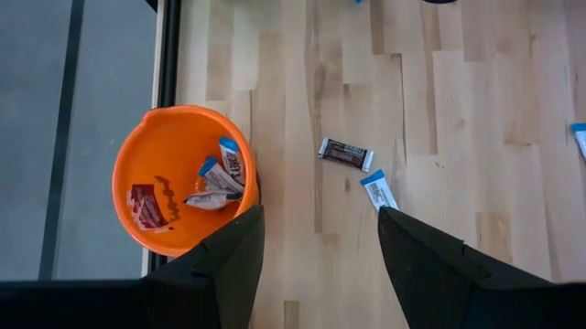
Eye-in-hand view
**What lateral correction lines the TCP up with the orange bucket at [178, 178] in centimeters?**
18.2 left

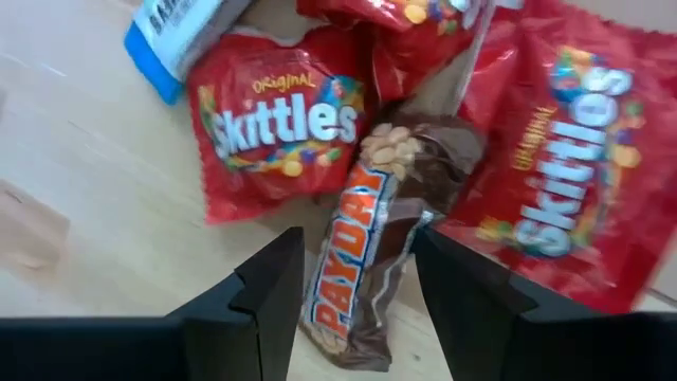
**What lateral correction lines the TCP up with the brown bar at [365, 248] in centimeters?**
0.2 left

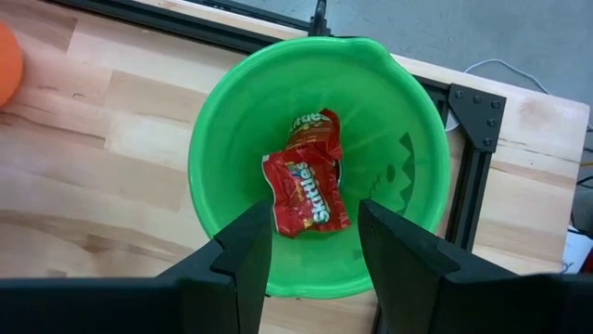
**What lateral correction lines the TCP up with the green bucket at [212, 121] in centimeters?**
6.4 left

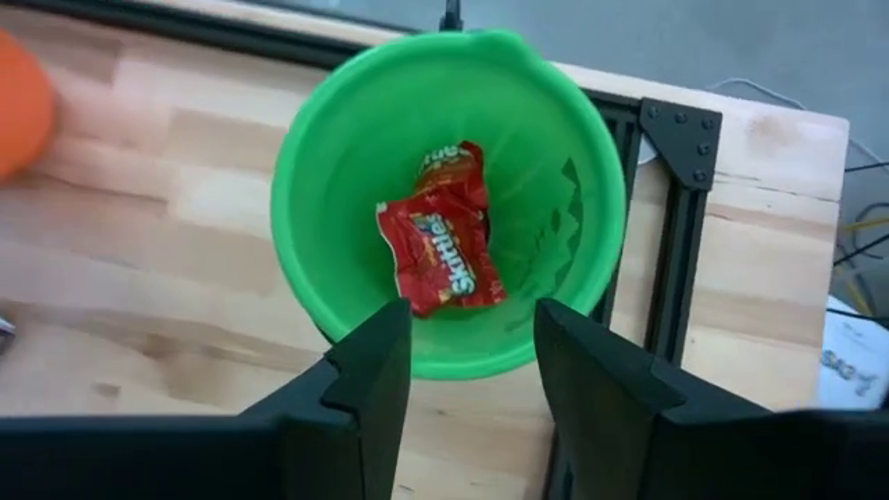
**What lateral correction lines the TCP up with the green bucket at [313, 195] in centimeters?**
7.9 left

